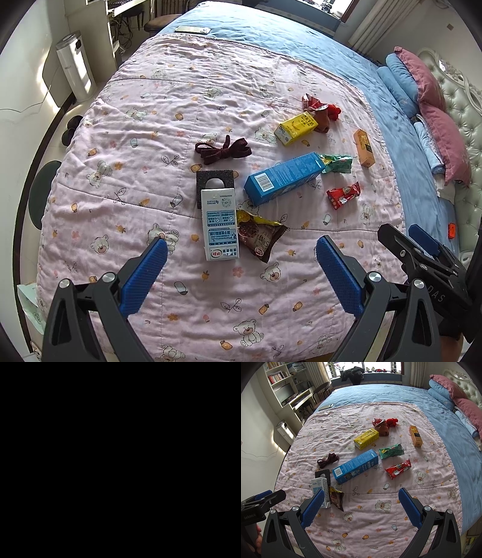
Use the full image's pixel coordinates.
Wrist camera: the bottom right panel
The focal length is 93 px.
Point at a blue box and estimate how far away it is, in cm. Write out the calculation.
Pixel: (355, 465)
Endpoints: (334, 477), (377, 455)
Size in pixels = sqrt((377 - 334)**2 + (477 - 455)**2) = 48 px
Real size ~ 17.6 cm
Depth = focal length * real size / size in pixels = 93 * 17.6 / 48 = 34.1 cm
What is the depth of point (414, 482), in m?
0.30
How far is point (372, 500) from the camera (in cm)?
30.2
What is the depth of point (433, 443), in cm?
36.7
